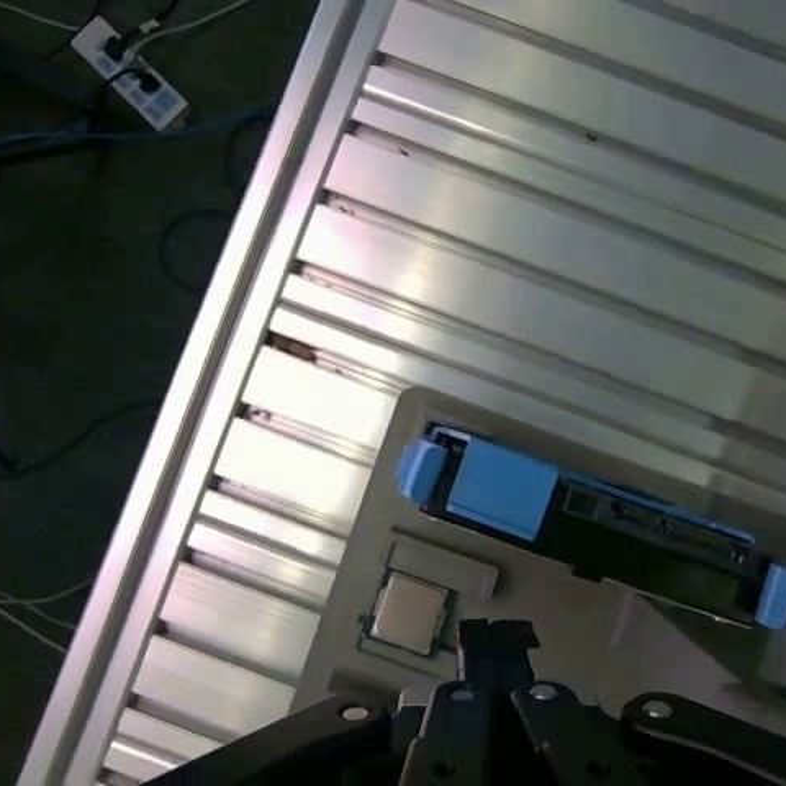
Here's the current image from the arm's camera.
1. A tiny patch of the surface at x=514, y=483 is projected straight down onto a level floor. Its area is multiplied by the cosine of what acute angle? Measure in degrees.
1
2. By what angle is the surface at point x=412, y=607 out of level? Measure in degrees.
10
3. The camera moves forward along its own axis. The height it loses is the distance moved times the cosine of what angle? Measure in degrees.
6
